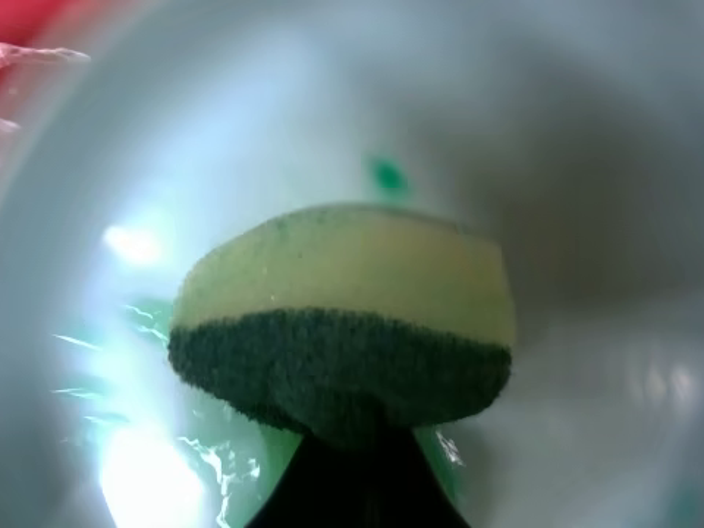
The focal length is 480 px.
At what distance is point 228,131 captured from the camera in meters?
0.083

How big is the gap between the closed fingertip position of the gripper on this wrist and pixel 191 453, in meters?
0.033

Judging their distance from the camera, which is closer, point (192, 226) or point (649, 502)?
point (192, 226)

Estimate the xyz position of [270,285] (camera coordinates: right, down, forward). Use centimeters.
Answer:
(-1.4, 0.4, 8.1)

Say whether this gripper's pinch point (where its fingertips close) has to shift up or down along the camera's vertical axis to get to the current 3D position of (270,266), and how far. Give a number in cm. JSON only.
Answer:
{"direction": "up", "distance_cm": 3.4}

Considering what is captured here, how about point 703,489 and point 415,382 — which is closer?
point 415,382

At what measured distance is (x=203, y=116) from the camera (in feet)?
0.266

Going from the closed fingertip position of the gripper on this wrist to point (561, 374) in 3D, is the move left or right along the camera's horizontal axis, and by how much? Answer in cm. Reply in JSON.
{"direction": "right", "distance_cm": 4.5}

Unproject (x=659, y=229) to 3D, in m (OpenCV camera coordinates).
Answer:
(0.066, -0.007, 0.100)

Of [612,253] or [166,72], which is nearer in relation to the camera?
[166,72]

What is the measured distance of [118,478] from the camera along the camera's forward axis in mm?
92

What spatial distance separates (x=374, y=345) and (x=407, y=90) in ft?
0.150

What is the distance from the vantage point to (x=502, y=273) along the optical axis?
3.84 inches

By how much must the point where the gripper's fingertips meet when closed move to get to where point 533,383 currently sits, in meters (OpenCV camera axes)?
(0.039, -0.008, 0.008)

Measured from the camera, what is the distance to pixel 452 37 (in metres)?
0.085

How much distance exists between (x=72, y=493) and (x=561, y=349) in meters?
0.102

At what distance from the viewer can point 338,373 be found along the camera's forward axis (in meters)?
0.080

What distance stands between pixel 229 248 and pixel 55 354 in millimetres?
36

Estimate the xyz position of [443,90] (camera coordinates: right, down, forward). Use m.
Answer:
(0.017, -0.032, 0.087)

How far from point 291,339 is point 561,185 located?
0.061m

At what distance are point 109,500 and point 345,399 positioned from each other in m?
0.053

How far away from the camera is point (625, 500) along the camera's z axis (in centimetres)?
10.7

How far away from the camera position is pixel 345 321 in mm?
79

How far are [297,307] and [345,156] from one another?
29 millimetres

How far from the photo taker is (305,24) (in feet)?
0.269
